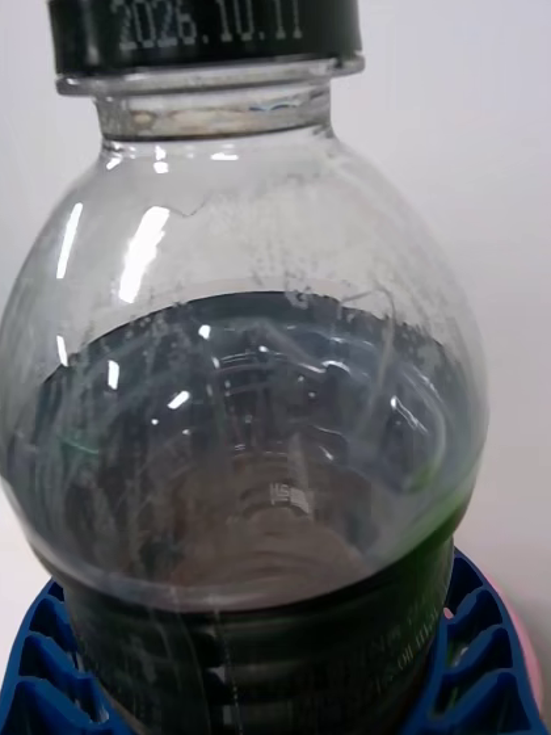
Estimate the distance that separates the surface at 524,466 and the surface at 356,84. Answer in mm. No need to be exact.
256
Estimate the distance that separates the surface at 412,22 and the surface at 518,526. Answer in mm. No need to be exact.
308
Estimate the distance that separates the surface at 517,568 and the surface at 466,40. Answer in mm. No need to be exact.
322
